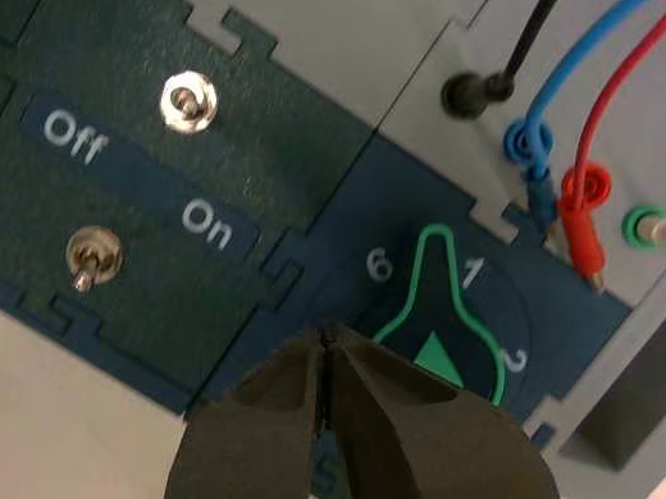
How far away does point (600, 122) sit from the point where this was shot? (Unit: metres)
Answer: 0.16 m
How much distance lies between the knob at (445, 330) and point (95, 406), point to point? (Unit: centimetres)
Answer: 11 cm
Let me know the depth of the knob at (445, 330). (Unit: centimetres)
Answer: 15 cm
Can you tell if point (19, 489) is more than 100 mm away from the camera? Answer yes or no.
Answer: yes
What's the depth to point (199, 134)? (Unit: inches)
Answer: 6 in
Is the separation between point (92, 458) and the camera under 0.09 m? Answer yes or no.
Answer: no
